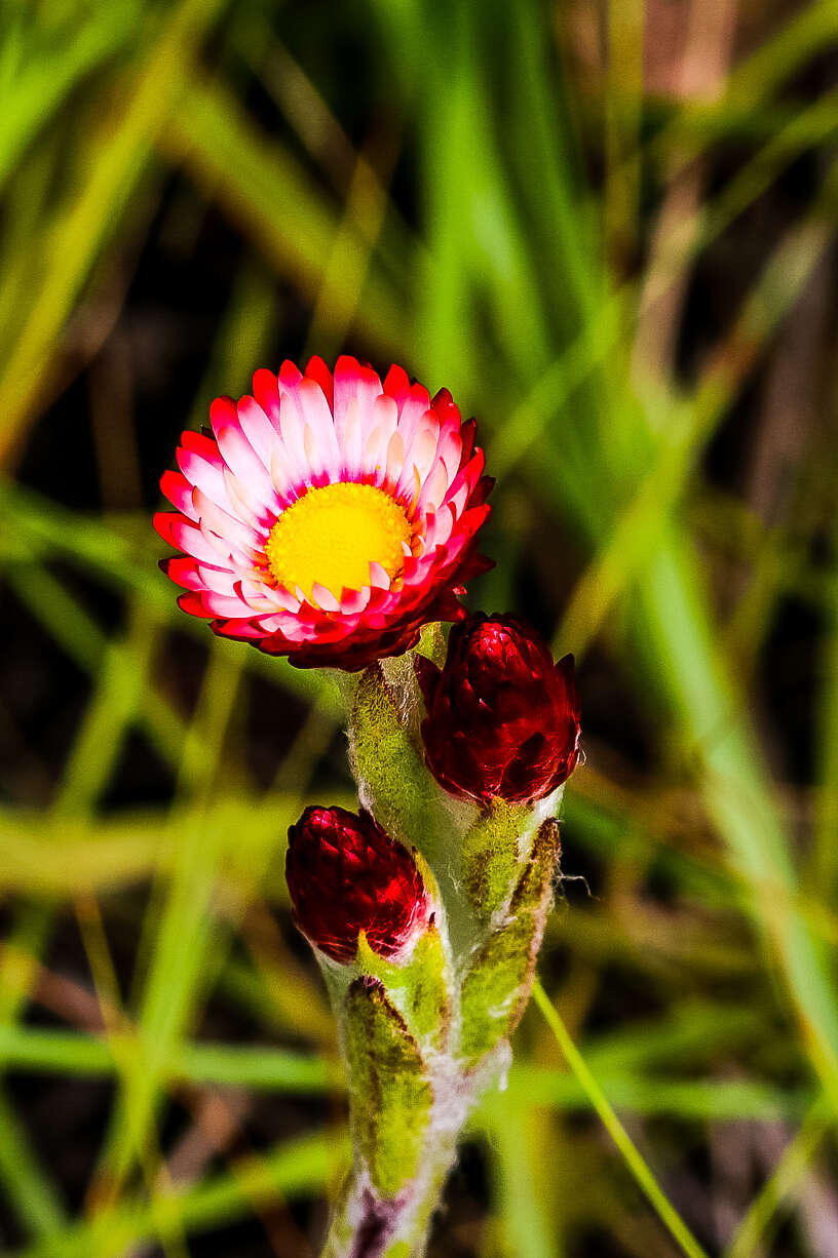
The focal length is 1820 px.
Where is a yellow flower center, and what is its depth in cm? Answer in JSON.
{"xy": [337, 539], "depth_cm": 16.6}
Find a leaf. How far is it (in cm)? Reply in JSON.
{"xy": [386, 1086], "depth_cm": 16.6}
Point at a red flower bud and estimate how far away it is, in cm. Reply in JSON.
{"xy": [498, 713], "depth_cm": 15.3}
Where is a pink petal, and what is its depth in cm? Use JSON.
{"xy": [352, 389], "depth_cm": 17.3}
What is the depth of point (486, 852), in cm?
16.1
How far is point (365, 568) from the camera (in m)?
0.165
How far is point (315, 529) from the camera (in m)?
0.168
